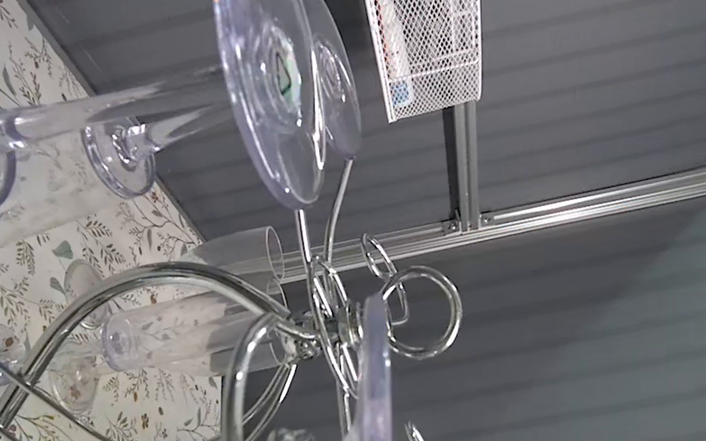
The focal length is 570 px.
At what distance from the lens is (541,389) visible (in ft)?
2.803

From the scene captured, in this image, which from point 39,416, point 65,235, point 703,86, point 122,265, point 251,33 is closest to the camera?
point 251,33

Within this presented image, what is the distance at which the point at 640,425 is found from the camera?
79.5 centimetres

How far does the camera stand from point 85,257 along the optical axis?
624mm

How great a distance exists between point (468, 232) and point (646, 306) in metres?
0.311

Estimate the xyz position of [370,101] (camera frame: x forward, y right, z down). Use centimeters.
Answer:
(81.1, 2.6, -14.9)

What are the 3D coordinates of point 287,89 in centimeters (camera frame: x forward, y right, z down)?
(16.3, -1.8, -3.3)

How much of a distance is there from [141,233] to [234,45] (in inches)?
26.23

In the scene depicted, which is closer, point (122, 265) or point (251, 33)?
point (251, 33)

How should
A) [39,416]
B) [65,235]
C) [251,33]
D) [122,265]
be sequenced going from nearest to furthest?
[251,33]
[39,416]
[65,235]
[122,265]

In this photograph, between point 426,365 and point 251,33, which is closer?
point 251,33

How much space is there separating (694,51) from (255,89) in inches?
32.43

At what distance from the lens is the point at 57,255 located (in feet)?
1.894

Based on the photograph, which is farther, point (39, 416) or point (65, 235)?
point (65, 235)

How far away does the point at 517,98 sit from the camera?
0.826 metres

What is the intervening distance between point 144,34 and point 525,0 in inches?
17.98

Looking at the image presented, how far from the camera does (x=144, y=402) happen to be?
66.8 cm

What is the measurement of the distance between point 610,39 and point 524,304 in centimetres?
39.9

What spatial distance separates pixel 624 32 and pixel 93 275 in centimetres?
70.7

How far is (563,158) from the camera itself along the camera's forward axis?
931 millimetres

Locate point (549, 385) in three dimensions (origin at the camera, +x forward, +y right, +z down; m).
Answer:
(0.856, 0.306, 0.244)

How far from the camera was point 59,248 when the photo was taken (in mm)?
583

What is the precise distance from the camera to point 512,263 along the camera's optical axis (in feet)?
3.242
